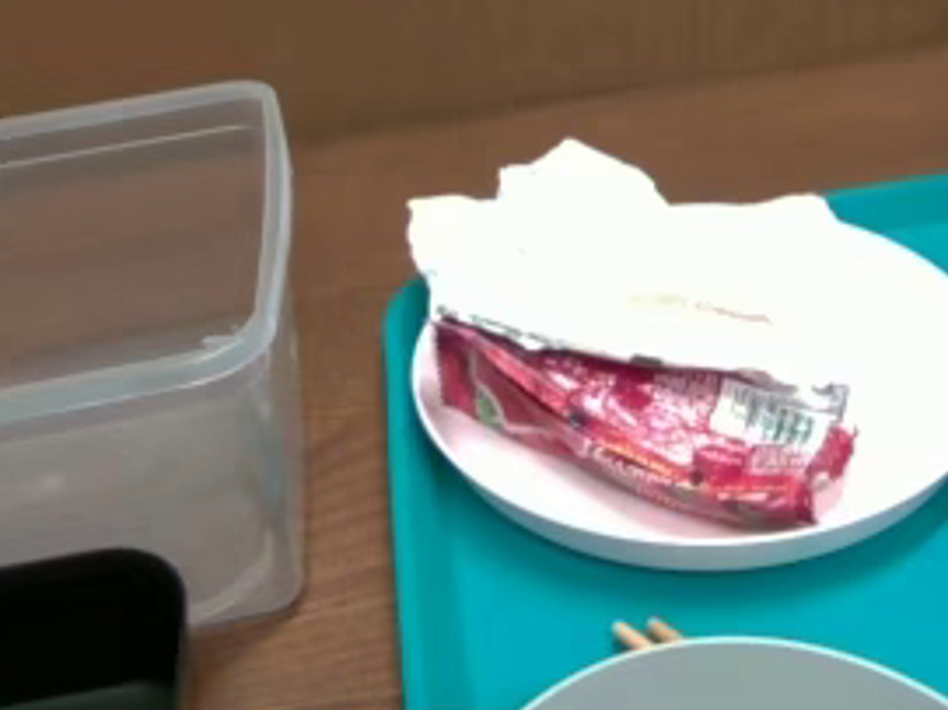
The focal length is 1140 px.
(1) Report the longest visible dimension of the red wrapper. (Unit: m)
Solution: around 0.121 m
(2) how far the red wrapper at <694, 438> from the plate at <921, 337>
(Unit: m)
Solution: around 0.102 m
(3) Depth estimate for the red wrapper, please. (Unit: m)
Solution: around 0.332 m
